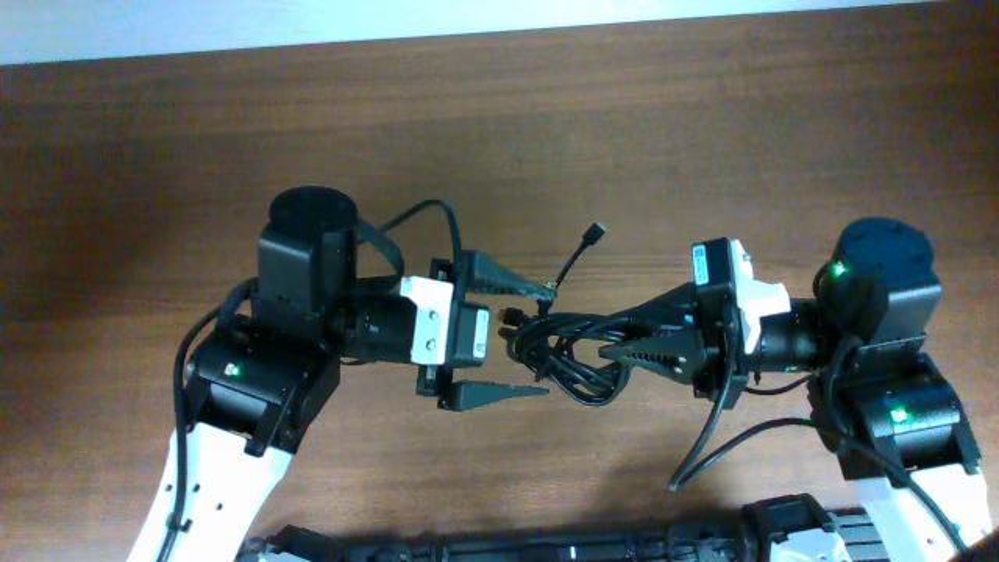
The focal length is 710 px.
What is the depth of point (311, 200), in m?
0.480
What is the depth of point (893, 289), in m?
0.442
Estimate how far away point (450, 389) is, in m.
0.525
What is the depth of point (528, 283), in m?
0.543
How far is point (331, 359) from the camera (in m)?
0.480
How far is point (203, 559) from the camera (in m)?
0.417
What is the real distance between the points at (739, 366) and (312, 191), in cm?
32.1
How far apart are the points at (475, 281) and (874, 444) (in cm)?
29.4
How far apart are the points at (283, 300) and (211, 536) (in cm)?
14.9
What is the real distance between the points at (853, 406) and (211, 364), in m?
0.421
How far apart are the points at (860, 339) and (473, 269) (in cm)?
26.9
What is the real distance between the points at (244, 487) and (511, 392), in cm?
19.2
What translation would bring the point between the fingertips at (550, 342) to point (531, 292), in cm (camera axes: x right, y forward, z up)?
-1.4, 0.9, 3.9
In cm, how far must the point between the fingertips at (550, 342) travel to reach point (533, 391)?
4.3
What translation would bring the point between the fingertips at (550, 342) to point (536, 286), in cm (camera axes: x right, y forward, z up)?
-1.1, -0.7, 4.4
